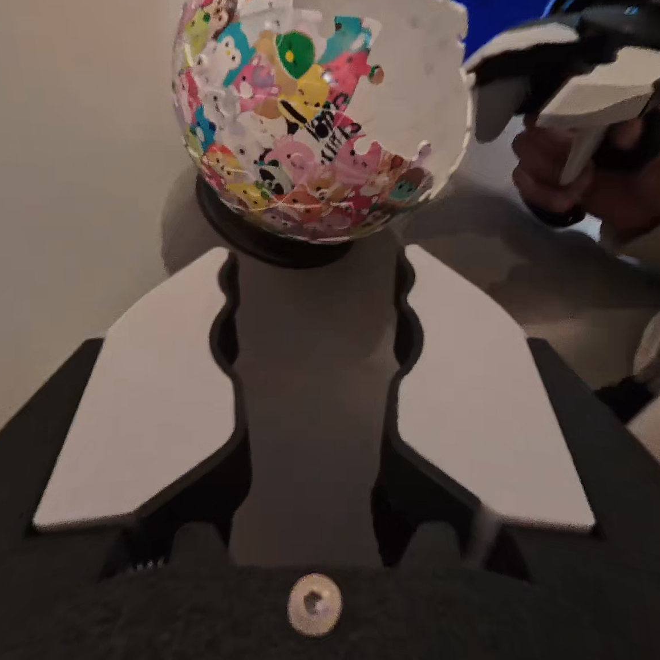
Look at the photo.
From where the picture was taken, the surface at x=315, y=286 is about 23.0 centimeters away.
Taking depth into account, the surface at x=75, y=201 and the surface at x=284, y=19 are 12.8 centimeters apart.
From where the picture was taken, the surface at x=286, y=495 is about 17.8 centimeters away.
The picture puts the surface at x=428, y=619 at a depth of 5.1 centimeters.
